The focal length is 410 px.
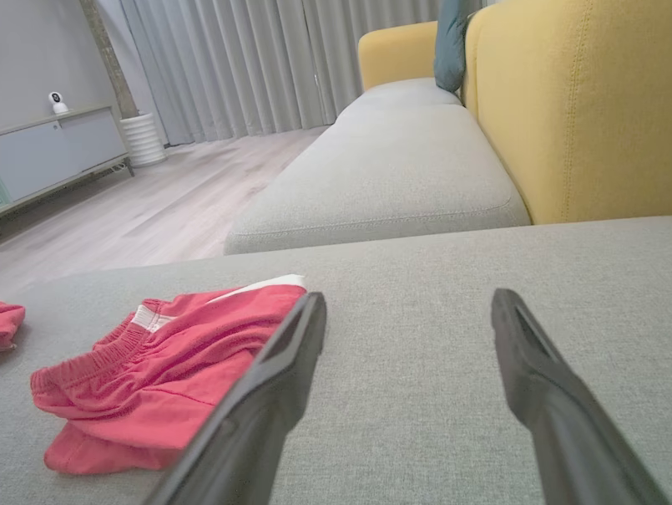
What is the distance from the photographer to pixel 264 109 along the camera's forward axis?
3.98m

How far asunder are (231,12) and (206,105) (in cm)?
83.2

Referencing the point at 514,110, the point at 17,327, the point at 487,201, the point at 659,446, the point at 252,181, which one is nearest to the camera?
the point at 659,446

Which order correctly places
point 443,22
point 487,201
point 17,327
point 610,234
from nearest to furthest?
1. point 610,234
2. point 17,327
3. point 487,201
4. point 443,22

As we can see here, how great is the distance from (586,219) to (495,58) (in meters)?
0.65

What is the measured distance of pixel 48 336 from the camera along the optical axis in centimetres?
47.1

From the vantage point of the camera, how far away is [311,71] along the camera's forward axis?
3754 millimetres

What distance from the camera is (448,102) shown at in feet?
5.51

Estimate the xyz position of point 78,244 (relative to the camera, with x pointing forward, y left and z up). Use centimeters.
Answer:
(204.3, 115.4, 3.2)

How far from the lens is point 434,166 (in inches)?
32.04

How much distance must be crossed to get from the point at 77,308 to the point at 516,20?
2.942ft

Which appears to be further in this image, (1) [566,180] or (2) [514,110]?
(2) [514,110]

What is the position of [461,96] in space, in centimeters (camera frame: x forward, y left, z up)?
(189.2, -58.7, 73.5)

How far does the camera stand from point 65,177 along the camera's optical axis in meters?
2.71

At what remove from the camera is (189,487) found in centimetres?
6.1

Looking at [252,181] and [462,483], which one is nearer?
[462,483]

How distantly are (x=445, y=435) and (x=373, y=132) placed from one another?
107.5 cm

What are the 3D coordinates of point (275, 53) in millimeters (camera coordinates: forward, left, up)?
(3738, 505, 1714)

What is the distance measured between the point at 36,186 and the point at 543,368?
9.772 feet

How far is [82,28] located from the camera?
336.0cm

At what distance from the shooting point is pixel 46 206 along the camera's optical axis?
9.381ft

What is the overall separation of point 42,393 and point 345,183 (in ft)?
1.97

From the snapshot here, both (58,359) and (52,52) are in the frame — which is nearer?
(58,359)
